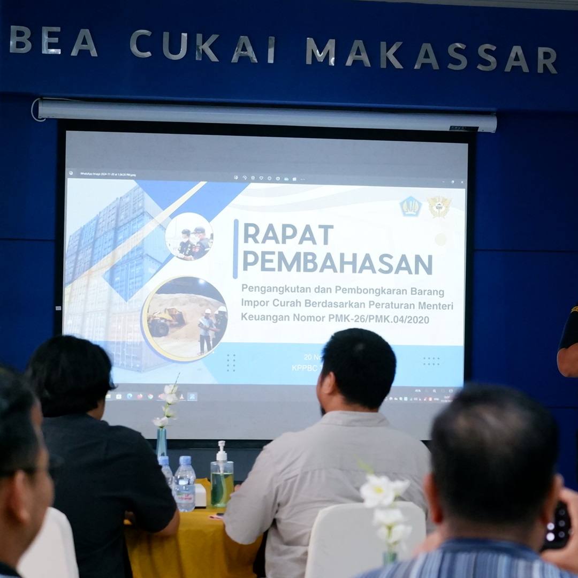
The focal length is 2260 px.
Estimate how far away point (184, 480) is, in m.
6.768
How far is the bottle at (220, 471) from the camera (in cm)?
688.0
